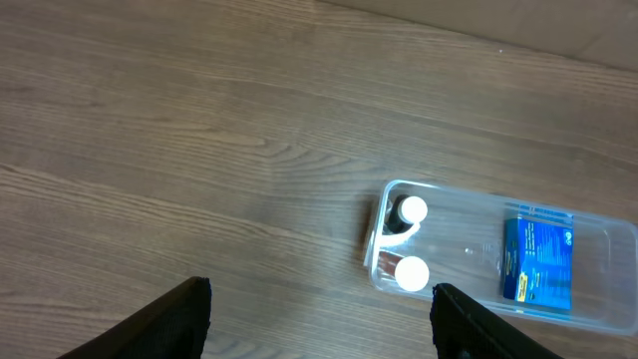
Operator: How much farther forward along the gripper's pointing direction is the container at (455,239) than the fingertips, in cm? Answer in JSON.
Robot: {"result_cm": 32.1}
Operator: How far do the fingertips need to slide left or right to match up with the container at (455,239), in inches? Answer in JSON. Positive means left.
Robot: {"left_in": -7.8}
